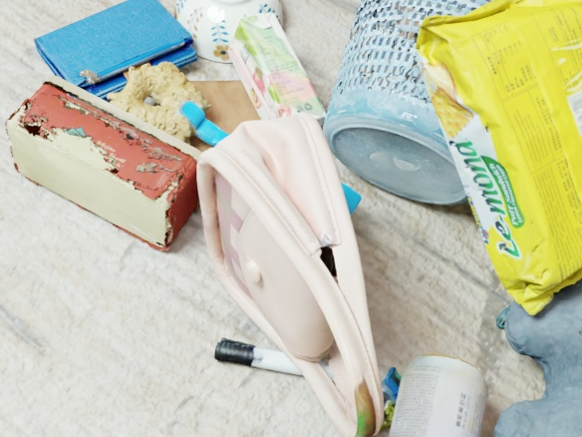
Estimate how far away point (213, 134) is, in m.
0.804
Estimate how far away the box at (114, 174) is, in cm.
79.9
